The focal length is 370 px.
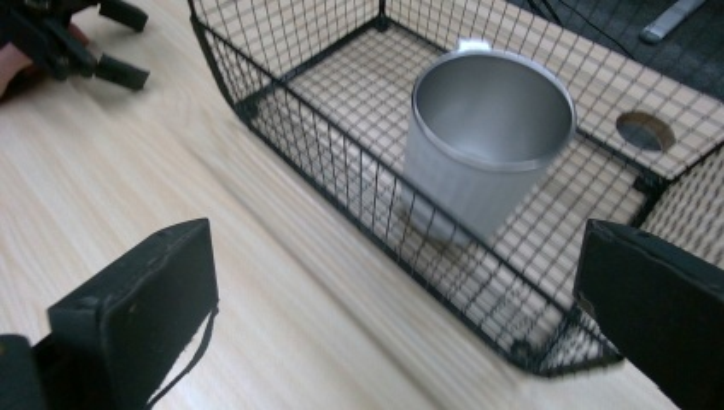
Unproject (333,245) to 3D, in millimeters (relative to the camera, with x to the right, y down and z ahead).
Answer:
(-21, 30, 278)

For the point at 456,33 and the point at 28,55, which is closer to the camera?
the point at 28,55

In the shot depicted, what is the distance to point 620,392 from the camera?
22.8 centimetres

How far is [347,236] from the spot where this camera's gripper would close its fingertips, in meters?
0.172

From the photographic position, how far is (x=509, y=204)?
209mm

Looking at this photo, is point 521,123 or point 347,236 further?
point 347,236

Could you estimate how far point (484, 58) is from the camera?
22.3cm

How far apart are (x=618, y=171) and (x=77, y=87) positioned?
506 mm

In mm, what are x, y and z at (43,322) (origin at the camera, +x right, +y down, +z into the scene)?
(-217, 80, 252)

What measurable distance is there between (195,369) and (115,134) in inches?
9.00

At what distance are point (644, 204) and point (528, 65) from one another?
16.7cm

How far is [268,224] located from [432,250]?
0.414 ft

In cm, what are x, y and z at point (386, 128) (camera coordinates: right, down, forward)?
(2.3, -6.8, 33.2)

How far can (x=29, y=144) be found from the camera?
1.082 ft

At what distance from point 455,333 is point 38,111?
16.53 inches

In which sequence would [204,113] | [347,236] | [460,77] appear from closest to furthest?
[460,77], [347,236], [204,113]

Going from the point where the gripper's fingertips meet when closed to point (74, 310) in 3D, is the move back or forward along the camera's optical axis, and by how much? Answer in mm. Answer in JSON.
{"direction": "back", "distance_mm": 61}

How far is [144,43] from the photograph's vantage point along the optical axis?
0.397 meters

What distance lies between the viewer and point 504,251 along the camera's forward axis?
0.892 feet

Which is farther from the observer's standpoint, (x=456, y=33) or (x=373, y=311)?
(x=456, y=33)

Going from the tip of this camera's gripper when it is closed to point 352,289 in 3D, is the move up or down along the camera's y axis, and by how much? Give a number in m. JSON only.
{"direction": "down", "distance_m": 0.053}

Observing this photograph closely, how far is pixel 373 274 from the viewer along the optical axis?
0.876 ft

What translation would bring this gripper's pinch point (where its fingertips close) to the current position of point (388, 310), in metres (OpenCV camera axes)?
(0.010, 0.066, 0.142)

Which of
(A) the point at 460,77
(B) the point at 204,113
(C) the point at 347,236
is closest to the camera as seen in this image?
(A) the point at 460,77

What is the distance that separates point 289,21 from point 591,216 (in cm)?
33.1

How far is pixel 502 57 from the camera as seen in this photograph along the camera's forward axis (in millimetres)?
219

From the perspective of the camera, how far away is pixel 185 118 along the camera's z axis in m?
0.343
